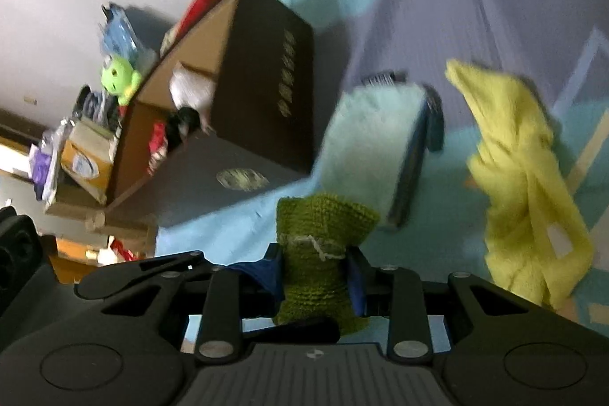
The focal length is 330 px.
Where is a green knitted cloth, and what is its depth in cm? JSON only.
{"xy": [317, 226], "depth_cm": 14.1}
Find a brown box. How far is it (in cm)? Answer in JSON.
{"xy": [255, 45], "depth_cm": 27.4}
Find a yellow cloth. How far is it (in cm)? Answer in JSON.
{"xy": [532, 210], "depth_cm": 13.4}
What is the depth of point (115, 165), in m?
0.431
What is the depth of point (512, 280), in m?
0.142
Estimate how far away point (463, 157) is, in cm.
20.1
